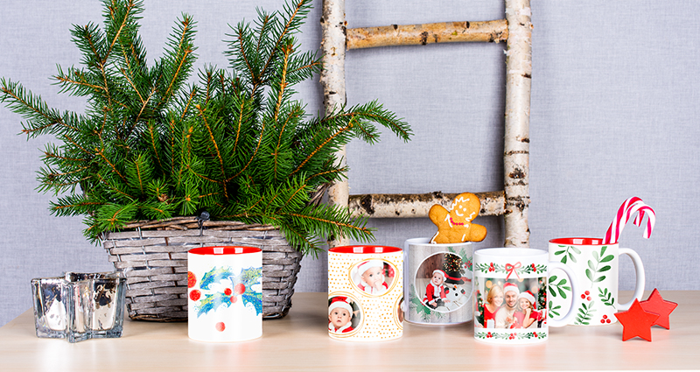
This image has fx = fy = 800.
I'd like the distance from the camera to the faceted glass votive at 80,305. 0.846 m
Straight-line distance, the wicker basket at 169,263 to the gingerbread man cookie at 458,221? 0.333 m
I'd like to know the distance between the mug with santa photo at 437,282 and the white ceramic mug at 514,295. 0.101 m
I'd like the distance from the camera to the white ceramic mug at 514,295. 0.839 m
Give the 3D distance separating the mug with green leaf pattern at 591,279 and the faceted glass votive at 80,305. 0.567 m
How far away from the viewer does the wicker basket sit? 0.902 m
